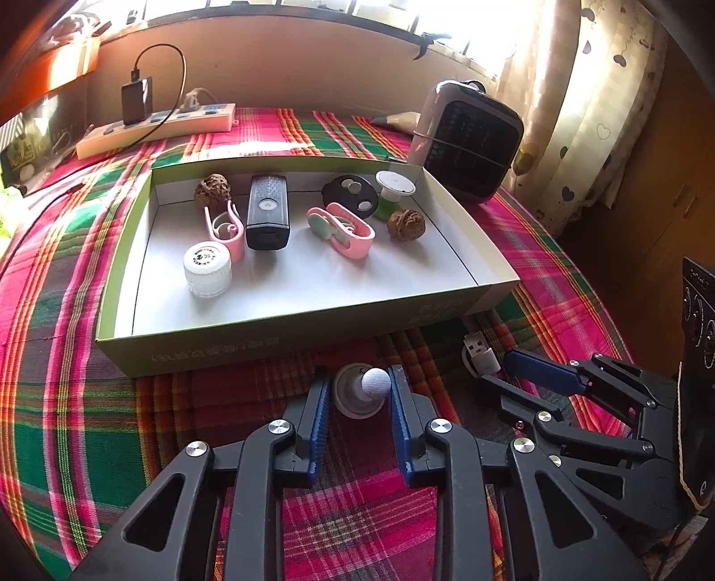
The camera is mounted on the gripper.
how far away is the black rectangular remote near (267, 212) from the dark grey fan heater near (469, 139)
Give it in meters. The distance is about 0.222 m.
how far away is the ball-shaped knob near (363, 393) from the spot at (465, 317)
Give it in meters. The distance is about 0.105 m.
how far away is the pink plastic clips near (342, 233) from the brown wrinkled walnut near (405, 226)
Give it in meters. The distance is about 0.050 m.
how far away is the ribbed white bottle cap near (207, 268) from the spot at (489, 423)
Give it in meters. The distance is about 0.177 m.
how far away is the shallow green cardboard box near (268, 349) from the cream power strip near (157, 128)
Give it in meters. The distance is about 0.349 m.
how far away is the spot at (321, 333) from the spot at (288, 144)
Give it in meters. The distance is about 0.271 m.
